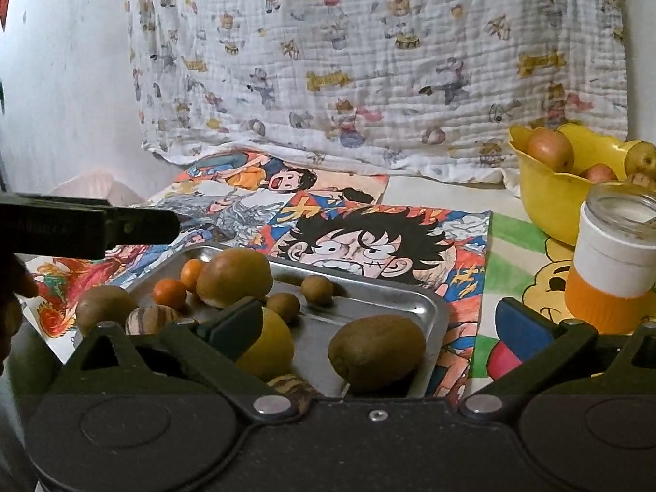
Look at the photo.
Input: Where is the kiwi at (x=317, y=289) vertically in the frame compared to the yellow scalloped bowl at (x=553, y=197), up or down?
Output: down
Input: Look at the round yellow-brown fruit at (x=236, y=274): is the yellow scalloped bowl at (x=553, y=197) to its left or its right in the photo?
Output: right
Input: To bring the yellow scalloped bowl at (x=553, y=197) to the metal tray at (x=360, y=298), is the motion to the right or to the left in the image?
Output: left
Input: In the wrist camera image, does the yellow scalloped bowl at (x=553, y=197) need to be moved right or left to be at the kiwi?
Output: left
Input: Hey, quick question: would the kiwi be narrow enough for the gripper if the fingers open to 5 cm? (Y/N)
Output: Y
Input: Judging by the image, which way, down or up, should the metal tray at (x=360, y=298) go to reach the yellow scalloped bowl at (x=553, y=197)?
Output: up
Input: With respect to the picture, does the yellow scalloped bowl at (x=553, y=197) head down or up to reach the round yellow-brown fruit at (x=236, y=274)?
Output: down
